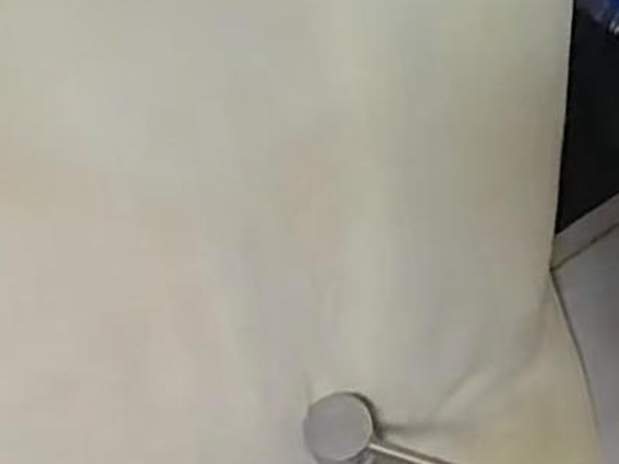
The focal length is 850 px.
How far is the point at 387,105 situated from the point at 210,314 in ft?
0.448

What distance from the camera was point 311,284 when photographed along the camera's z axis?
0.474 m

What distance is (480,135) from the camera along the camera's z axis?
426mm

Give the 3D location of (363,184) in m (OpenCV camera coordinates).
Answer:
(0.028, -0.024, 0.433)

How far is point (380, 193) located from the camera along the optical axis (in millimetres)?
442

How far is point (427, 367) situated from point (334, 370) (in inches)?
3.01

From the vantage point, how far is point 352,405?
57.4 cm

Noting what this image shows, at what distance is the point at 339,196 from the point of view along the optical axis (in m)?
0.432

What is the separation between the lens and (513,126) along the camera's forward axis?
0.423 metres

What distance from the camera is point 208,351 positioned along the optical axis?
1.495 feet

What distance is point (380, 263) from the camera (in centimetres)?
48.9

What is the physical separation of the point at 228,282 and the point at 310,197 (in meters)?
0.058

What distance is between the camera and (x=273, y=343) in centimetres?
49.6

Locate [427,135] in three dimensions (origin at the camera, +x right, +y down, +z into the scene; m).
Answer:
(0.059, -0.047, 0.420)

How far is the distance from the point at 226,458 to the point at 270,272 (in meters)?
0.150

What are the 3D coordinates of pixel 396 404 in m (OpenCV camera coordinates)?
(0.063, 0.125, 0.610)

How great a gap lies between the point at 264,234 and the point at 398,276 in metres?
0.111

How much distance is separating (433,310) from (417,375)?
71mm
